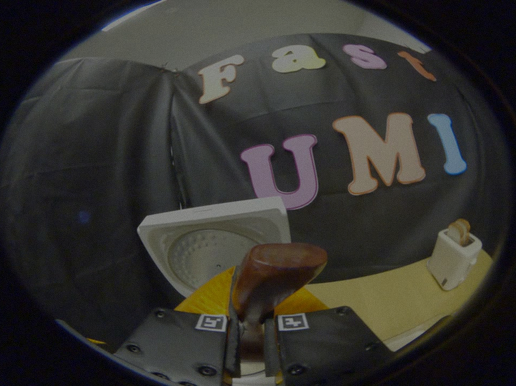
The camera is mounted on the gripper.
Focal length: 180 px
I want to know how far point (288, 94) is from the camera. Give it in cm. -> About 55.8 cm
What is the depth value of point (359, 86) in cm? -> About 47.4 cm
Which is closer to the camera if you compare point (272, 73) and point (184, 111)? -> Point (272, 73)
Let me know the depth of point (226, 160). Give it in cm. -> About 66.5 cm
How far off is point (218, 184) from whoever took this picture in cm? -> About 67.3 cm
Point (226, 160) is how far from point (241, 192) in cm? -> About 15.5 cm
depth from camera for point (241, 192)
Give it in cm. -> About 66.3 cm
